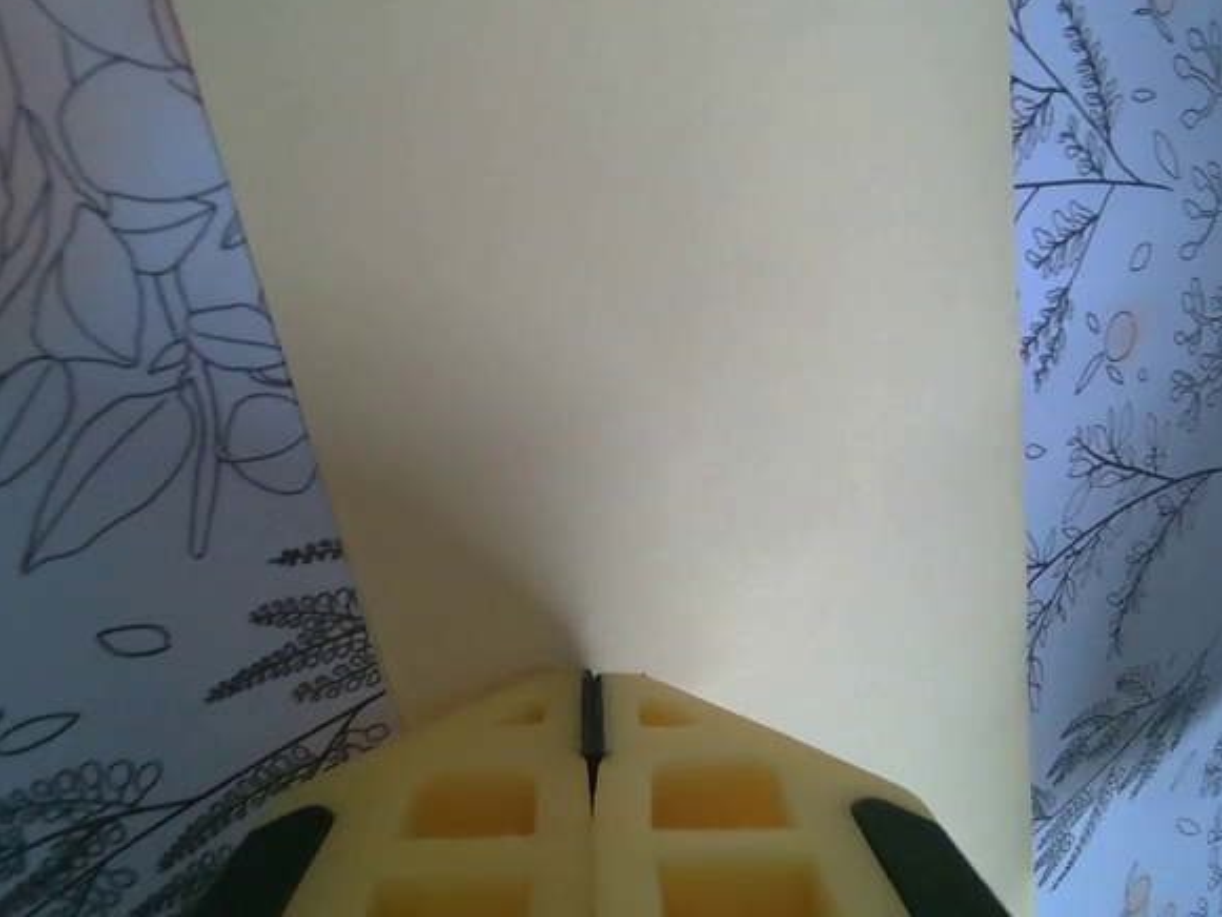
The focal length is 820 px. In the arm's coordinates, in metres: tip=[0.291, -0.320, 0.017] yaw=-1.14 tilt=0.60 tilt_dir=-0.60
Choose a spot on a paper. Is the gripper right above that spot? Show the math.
Paper: at (625, 200)
Spot straight below the gripper: (580, 704)
Gap right in the image ≈ 0.006 m
Gap up in the image ≈ 0.058 m
Image right, in the arm's axes = (cos(yaw), sin(yaw)) = (cos(-1.14), sin(-1.14)) = (0.418, -0.909)
Image up, in the arm's axes = (-sin(yaw), cos(yaw)) = (0.909, 0.418)
Move = gap right · image right + gap up · image up = 0.006 · (0.418, -0.909) + 0.058 · (0.909, 0.418) = (0.055, 0.019) m
Goal = tip + move = (0.291, -0.320) + (0.055, 0.019) = (0.346, -0.301) m
Length of the move = √(0.055² + 0.019²) = 0.058 m
Lined up (within 0.02 m)? 0.058 ≥ 0.02, so no
